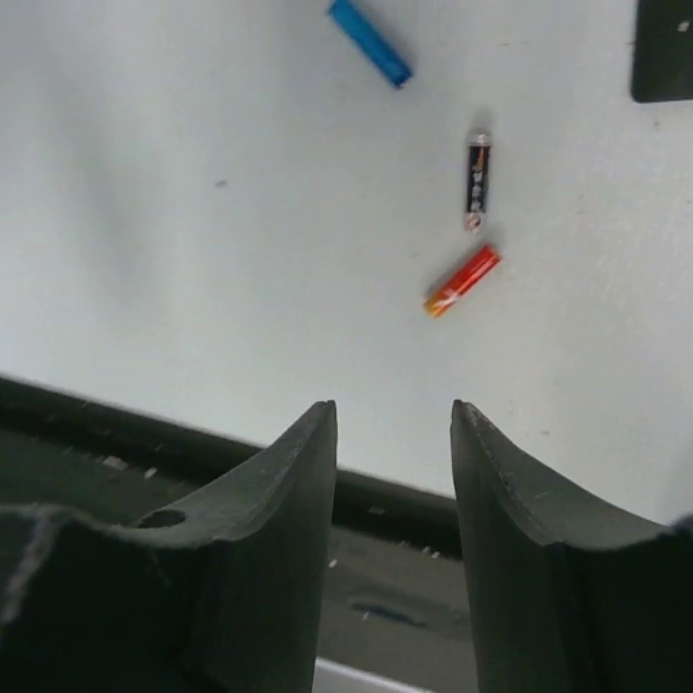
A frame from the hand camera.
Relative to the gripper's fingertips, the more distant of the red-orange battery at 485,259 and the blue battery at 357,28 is the blue battery.
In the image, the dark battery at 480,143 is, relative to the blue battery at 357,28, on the right.
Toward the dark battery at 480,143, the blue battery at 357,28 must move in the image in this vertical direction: down.
